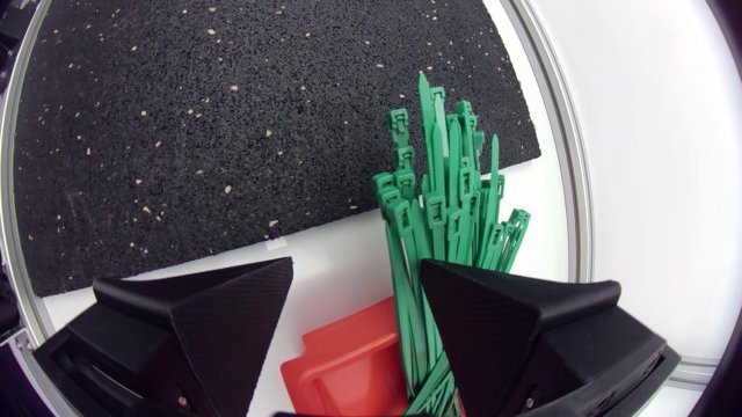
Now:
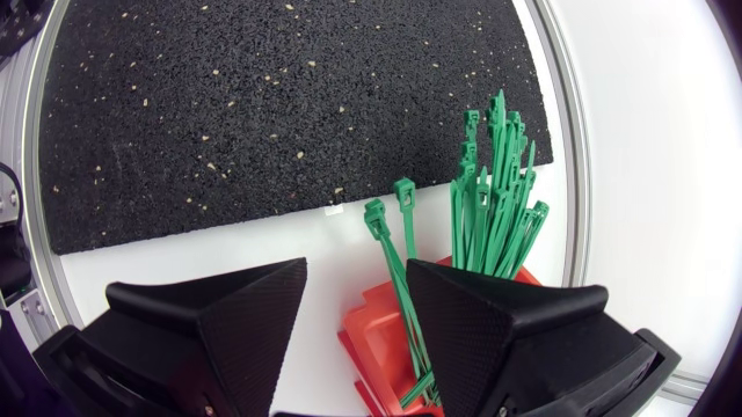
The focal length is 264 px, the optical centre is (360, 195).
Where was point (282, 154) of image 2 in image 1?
[209, 191]
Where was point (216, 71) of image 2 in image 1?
[144, 112]
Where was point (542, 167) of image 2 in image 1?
[528, 163]
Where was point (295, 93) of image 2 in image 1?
[217, 123]
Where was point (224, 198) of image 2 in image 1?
[161, 241]
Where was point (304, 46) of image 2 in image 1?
[226, 71]
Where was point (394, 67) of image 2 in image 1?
[328, 76]
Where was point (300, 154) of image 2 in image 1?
[228, 188]
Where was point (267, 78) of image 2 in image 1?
[190, 111]
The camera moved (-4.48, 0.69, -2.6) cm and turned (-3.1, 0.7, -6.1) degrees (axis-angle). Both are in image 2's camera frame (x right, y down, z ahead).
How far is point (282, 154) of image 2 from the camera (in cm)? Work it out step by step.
Same point in image 1: (209, 191)
Lens distortion: too large to triangulate
Estimated depth: about 17.8 cm
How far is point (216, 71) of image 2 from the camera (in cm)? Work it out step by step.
Same point in image 1: (144, 112)
Lens distortion: too large to triangulate
Estimated depth: about 15.6 cm
